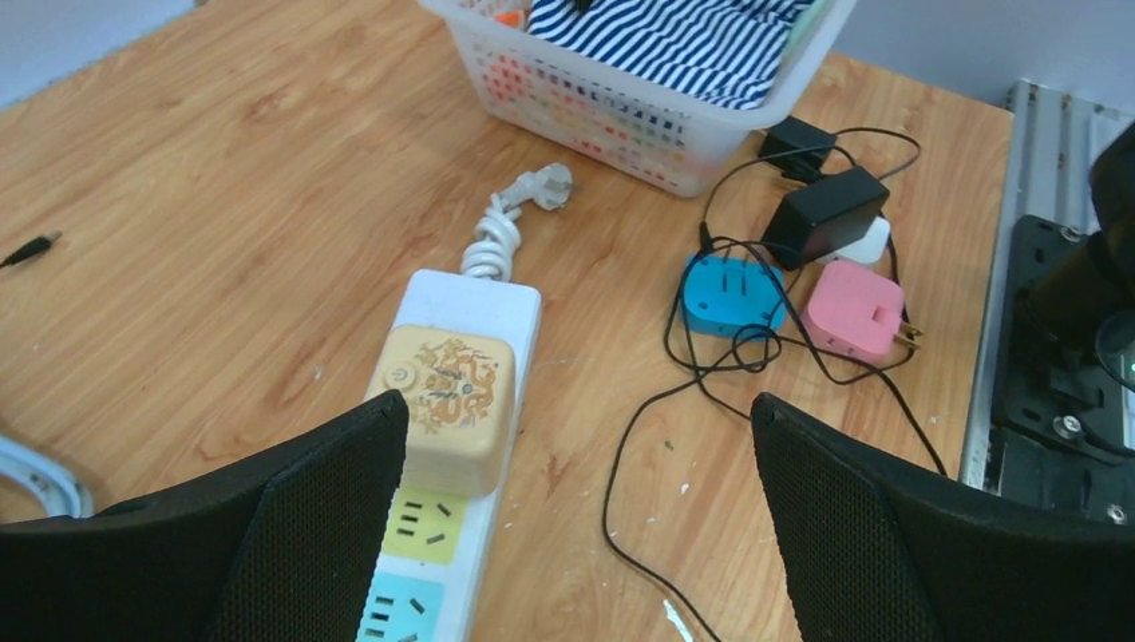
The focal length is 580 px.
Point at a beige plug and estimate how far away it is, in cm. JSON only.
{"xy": [451, 368], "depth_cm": 24.3}
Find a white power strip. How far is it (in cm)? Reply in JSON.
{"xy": [462, 304], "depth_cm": 33.2}
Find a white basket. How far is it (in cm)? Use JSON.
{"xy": [660, 134], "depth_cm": 37.7}
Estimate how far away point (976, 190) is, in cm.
47.0
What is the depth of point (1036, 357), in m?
0.369
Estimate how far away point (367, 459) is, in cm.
12.1
